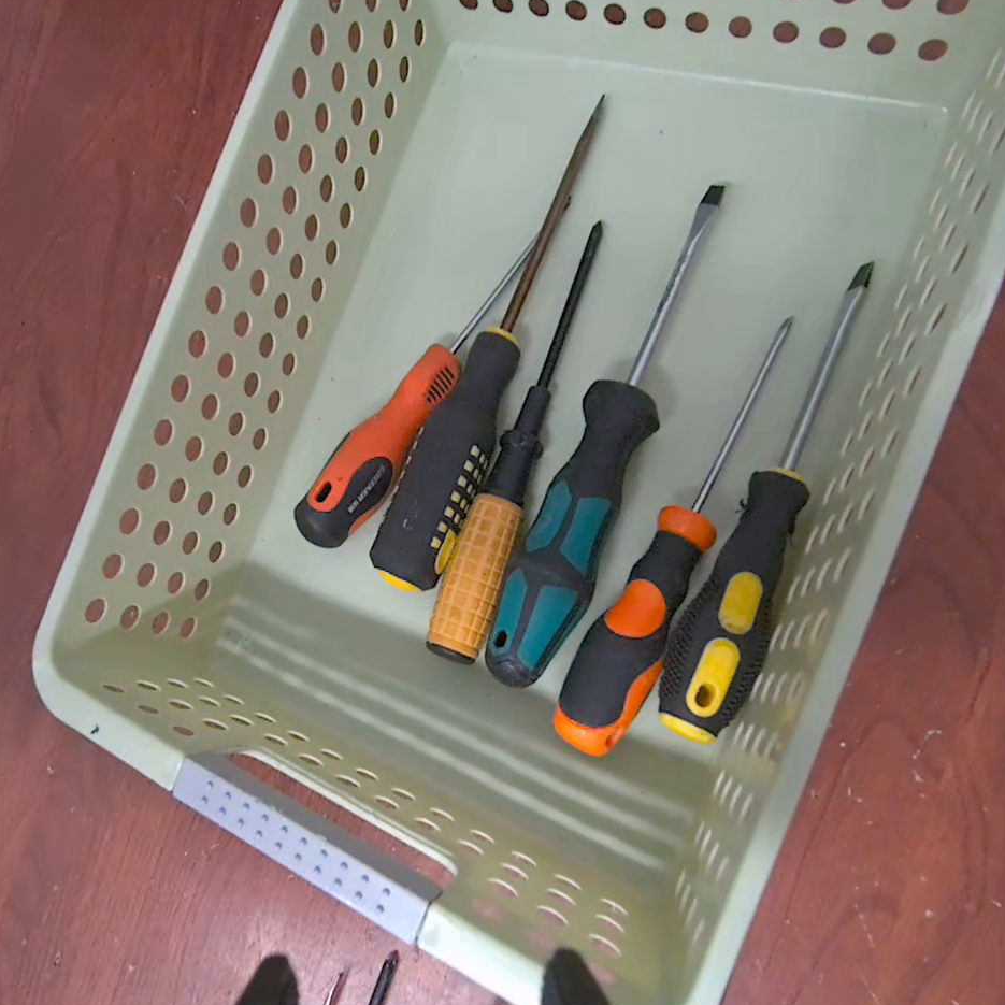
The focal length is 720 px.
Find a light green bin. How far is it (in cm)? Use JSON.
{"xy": [850, 84], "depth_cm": 24.8}
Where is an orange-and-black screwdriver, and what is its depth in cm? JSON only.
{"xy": [614, 671], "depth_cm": 22.6}
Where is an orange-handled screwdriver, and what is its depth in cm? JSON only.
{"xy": [356, 478], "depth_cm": 26.6}
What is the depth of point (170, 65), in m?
0.354
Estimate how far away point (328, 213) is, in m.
0.274
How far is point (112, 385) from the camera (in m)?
0.338
